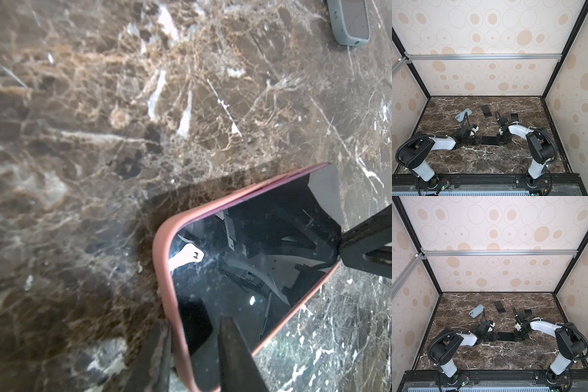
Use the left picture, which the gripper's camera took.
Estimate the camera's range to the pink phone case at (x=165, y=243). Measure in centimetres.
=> 8.7
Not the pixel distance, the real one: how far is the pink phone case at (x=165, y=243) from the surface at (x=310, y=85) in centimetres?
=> 17.9
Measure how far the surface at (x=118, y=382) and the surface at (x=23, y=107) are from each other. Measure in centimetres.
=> 9.5
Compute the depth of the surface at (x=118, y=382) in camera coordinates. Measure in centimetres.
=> 8.6
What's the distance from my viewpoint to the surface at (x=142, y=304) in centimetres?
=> 9.4
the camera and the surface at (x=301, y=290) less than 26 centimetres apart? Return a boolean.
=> true
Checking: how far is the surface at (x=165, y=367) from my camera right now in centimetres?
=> 7.6
